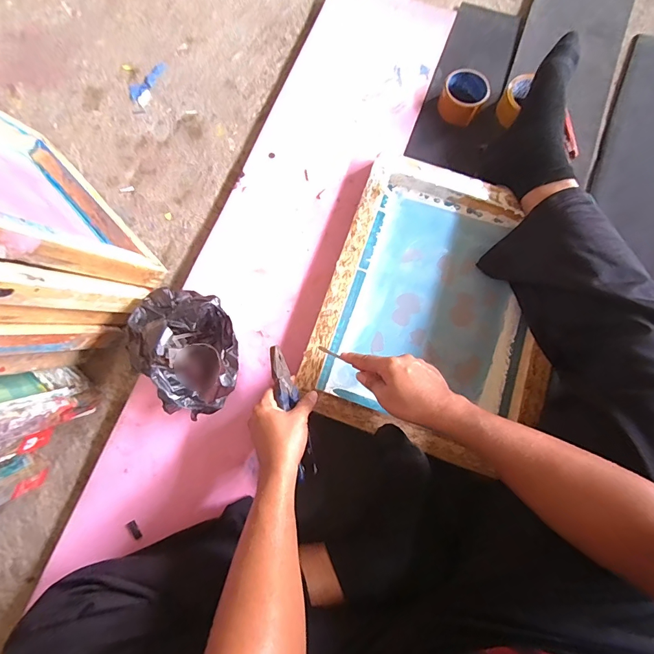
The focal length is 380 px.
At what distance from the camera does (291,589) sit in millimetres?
379

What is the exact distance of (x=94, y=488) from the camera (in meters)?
0.561

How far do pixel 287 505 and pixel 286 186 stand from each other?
527 mm

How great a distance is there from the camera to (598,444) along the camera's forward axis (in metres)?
0.457

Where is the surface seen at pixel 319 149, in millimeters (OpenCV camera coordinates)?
(-14, -331, 709)

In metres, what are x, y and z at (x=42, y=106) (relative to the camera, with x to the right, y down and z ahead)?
(-0.546, -0.423, 0.731)

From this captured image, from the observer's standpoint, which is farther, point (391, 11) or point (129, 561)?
point (391, 11)

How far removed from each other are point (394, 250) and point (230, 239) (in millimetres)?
291

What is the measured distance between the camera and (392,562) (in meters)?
0.485

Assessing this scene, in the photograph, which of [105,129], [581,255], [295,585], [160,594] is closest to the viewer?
[295,585]

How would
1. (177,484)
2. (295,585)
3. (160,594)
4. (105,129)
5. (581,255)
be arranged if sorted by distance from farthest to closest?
(105,129), (177,484), (581,255), (160,594), (295,585)

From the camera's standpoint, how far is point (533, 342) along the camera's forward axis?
0.607 metres

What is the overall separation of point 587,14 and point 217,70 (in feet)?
2.392

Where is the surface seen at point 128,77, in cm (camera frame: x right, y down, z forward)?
(-39.2, -49.3, 75.2)

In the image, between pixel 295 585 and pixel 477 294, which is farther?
pixel 477 294

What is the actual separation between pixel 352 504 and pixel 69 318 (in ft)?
1.555

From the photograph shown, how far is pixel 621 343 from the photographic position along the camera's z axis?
45.6 centimetres

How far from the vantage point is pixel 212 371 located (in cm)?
61.8

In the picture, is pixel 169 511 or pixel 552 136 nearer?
pixel 169 511

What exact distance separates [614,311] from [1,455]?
2.725 ft

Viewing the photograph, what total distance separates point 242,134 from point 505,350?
62.4 cm

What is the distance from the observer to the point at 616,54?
75.5 cm

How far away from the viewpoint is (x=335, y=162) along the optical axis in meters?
0.703
